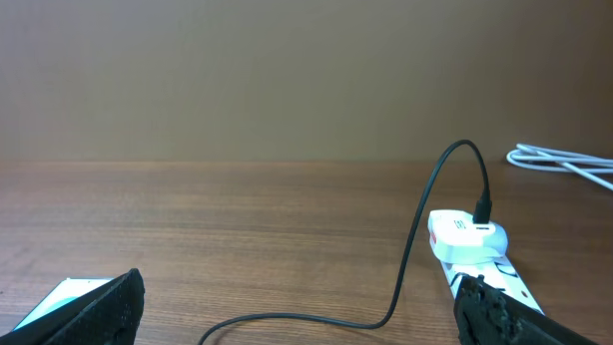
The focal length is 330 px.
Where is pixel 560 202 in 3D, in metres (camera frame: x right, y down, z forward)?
(0.379, 0.045, 0.486)

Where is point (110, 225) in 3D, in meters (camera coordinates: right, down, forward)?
(-0.284, 0.077, 0.461)

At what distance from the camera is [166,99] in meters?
0.615

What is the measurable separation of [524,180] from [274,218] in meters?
0.427

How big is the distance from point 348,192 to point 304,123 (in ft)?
0.565

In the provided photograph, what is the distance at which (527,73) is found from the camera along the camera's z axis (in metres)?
0.551

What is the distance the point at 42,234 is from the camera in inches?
17.53

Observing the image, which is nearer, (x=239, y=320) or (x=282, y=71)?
(x=239, y=320)

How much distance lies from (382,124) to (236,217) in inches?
12.65

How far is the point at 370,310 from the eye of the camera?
12.46 inches

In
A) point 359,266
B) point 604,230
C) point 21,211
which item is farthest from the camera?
point 21,211

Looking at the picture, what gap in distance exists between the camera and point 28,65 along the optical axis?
604 mm

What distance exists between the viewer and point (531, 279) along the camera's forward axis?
0.348 metres

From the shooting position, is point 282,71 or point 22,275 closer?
point 22,275

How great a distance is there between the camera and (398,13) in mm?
522

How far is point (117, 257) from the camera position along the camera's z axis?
39.8cm

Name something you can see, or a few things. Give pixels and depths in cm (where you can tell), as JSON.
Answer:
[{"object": "socket", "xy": [488, 262], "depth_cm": 33.0}, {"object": "cable", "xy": [401, 272]}]

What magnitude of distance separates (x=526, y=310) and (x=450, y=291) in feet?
0.973
